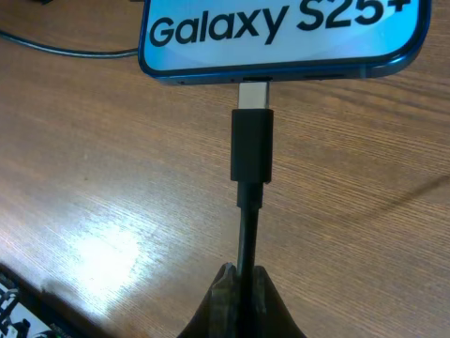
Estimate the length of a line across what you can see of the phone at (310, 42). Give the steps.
True size ≈ 7.5 cm
Endpoints: (140, 42), (423, 42)
Size in the image = 423 - 140 = 283 px
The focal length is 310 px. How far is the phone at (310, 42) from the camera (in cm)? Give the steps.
Depth = focal length × true size / size in the image = 310 × 7.5 / 283 = 8.2 cm
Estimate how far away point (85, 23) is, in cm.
43.1
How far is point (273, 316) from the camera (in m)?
0.061
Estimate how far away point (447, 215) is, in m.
0.228
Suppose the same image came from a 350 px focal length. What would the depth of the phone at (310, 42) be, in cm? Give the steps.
Depth = focal length × true size / size in the image = 350 × 7.5 / 283 = 9.3 cm
